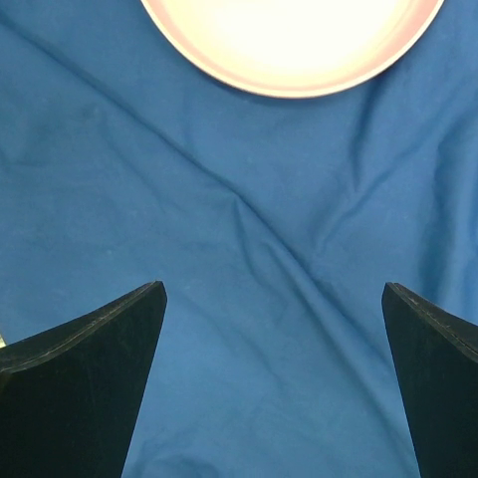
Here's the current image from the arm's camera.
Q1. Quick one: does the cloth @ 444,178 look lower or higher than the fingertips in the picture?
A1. Higher

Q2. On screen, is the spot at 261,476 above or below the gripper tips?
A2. Below

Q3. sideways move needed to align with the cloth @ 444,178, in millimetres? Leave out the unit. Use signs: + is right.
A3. +116

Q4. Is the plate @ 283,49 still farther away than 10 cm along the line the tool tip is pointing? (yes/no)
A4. Yes

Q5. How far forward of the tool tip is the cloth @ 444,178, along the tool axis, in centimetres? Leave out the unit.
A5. 13.0

